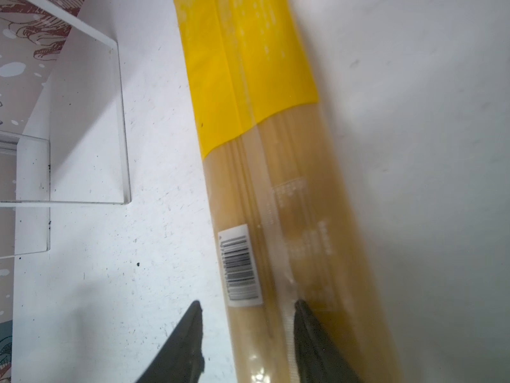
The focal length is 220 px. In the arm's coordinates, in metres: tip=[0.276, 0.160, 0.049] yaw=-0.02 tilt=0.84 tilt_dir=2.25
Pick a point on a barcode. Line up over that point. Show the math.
Barcode: pixel (242, 285)
Spot straight below the gripper: (263, 301)
Offset right in the image: about -0.012 m
Offset up in the image: about 0.006 m
Image right, in the arm's axes = (cos(yaw), sin(yaw)) = (cos(-0.02), sin(-0.02)) = (1.000, -0.020)
Image up, in the arm's axes = (-sin(yaw), cos(yaw)) = (0.020, 1.000)
Move = offset right * image right + offset up * image up = -0.012 * (1.000, -0.020) + 0.006 * (0.020, 1.000) = (-0.012, 0.006) m
Target = tip + move = (0.276, 0.160) + (-0.012, 0.006) = (0.264, 0.166) m
Distance to move = sqrt((-0.012)^2 + 0.006^2) = 0.013 m
Already lined up (within 0.02 m)? 0.013 < 0.02, so yes
